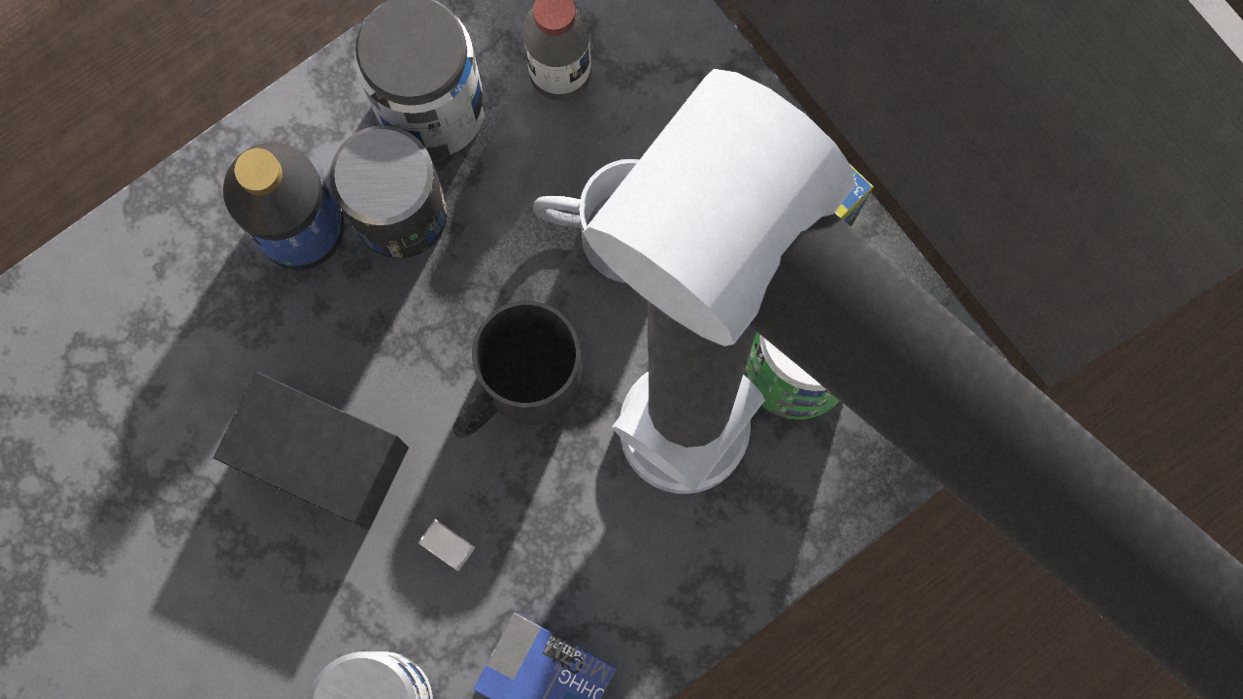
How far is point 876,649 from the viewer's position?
187.4 cm

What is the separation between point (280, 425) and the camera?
3.932 ft

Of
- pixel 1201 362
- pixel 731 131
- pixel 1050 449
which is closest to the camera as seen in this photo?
pixel 731 131

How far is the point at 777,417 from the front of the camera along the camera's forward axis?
127.1cm

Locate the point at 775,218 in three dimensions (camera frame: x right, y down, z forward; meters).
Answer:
(0.058, -0.049, 0.630)

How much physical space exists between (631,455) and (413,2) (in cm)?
36.3

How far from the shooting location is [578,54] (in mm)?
1233

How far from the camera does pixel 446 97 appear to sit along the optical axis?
1190mm

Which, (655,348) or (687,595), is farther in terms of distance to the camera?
(687,595)

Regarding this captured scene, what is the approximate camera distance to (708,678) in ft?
6.13

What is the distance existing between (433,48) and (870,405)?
1.997 ft

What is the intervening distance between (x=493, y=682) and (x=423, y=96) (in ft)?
1.39

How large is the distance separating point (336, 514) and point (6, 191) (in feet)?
3.23

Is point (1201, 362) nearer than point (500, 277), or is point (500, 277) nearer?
point (500, 277)

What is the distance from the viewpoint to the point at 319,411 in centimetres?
120.0

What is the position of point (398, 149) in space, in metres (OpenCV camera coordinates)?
(-0.159, -0.143, 1.194)

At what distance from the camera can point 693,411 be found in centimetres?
98.5
